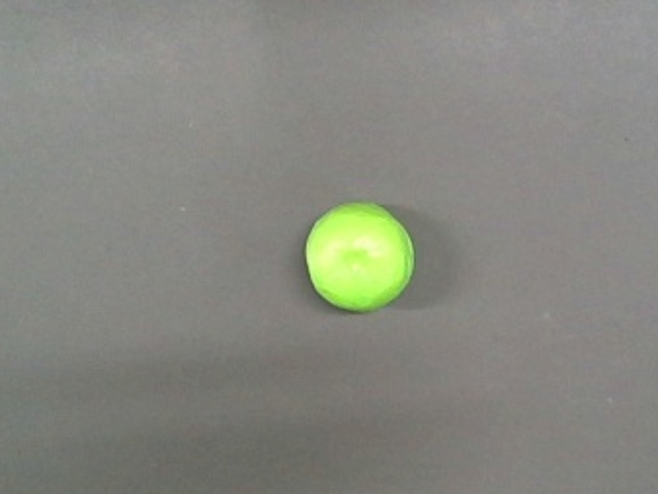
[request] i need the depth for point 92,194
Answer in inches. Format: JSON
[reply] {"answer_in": 23.9}
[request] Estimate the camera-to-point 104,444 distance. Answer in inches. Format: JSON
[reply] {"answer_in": 25.1}
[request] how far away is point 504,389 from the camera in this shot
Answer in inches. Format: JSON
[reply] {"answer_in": 23.1}
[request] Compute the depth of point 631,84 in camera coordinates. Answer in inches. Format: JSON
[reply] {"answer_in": 21.3}
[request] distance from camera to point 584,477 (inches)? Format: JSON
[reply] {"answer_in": 23.2}
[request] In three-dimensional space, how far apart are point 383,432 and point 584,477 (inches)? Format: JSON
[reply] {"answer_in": 6.6}
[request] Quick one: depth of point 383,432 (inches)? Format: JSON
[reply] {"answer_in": 23.9}
